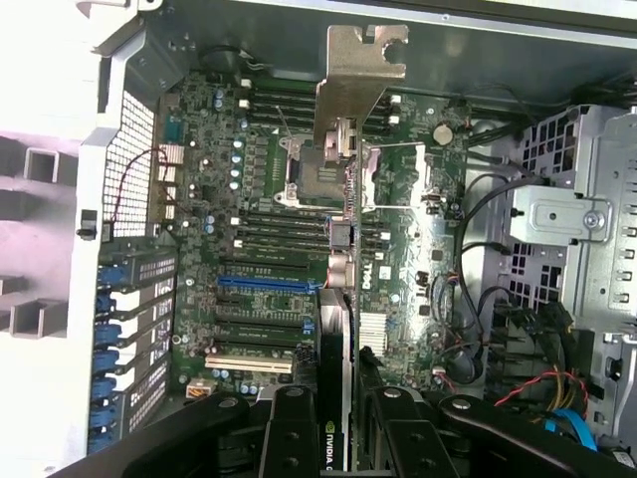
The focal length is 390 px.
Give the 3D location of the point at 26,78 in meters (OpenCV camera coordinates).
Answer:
(-0.302, -0.172, 0.402)

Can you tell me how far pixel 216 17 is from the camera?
0.898 feet

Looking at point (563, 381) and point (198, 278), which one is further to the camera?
point (198, 278)

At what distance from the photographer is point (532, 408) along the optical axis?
0.331m

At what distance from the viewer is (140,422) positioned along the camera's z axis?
329 millimetres

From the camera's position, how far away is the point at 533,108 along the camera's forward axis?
15.65 inches

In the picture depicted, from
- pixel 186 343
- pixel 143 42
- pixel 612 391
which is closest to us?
pixel 143 42

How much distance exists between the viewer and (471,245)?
41.5 cm

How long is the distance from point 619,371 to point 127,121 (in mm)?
431

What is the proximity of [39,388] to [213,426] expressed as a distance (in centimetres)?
43.7

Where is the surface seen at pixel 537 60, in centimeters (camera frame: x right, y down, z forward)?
(16.9, -14.1, 29.8)

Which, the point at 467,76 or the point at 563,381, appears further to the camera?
the point at 467,76

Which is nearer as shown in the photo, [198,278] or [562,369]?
[562,369]

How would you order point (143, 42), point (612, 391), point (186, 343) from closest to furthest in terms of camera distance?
point (143, 42), point (612, 391), point (186, 343)

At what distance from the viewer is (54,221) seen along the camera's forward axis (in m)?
0.404

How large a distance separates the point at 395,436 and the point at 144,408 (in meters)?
0.317

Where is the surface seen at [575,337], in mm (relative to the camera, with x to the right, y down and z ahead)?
(218, 79, 327)

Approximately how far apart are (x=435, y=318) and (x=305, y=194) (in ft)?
0.611

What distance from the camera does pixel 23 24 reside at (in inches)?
15.73

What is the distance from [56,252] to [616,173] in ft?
1.762

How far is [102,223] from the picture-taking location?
0.246 metres

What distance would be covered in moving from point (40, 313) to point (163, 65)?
0.259m

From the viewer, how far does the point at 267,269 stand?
397 millimetres
